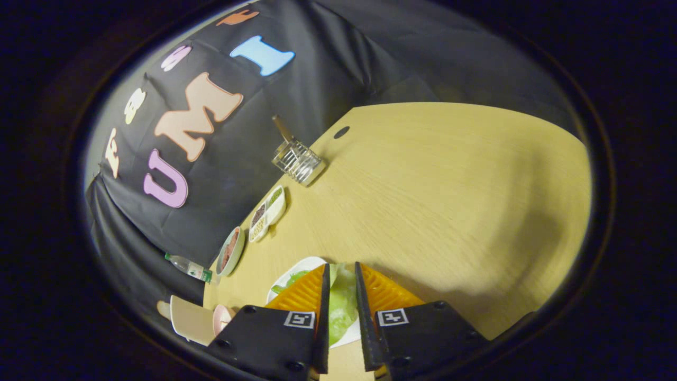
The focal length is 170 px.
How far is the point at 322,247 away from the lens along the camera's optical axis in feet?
0.713

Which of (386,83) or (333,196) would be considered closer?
(333,196)

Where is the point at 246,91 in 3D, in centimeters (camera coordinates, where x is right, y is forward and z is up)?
(-39.6, 49.7, 49.5)

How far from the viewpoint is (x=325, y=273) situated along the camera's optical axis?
126mm

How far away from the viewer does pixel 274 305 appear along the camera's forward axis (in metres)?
0.078

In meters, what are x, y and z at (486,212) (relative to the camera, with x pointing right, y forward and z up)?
(0.114, 0.103, -0.014)

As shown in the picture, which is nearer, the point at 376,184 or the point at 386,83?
the point at 376,184

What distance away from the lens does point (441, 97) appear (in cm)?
52.9

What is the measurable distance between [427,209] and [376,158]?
0.477 feet

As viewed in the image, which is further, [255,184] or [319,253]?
[255,184]

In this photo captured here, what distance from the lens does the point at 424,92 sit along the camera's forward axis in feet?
1.885

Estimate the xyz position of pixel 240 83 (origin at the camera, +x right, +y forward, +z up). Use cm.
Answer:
(-42.3, 46.4, 53.6)

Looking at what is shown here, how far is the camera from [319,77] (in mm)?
517

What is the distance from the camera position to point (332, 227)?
0.761 feet

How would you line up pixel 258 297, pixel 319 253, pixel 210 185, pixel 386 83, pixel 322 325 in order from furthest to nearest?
pixel 210 185, pixel 386 83, pixel 258 297, pixel 319 253, pixel 322 325

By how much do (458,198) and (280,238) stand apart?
311 mm

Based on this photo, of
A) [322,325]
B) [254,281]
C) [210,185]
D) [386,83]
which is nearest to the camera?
[322,325]

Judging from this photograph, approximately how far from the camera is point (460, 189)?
13.4 cm

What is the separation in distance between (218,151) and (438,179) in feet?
2.601

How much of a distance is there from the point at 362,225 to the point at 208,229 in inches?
36.74

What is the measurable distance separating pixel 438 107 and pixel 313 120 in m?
0.522

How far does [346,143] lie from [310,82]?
412mm

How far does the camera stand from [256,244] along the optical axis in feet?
1.275
